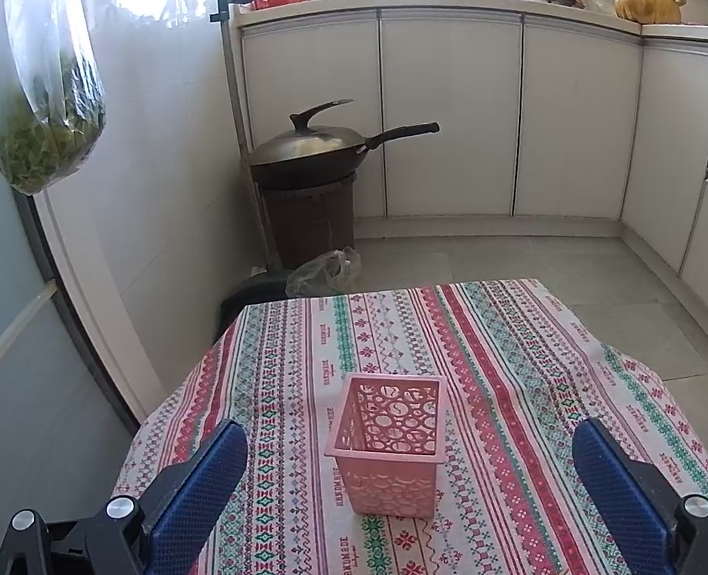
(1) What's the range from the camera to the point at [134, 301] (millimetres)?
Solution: 615 mm
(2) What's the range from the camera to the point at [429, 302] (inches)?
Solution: 20.9 in
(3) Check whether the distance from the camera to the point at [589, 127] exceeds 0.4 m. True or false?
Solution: True
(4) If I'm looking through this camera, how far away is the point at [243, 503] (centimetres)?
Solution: 31.3 cm
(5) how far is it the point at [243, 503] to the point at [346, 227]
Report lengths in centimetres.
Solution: 81.7 cm
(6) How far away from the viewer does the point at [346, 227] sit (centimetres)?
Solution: 104.9 cm
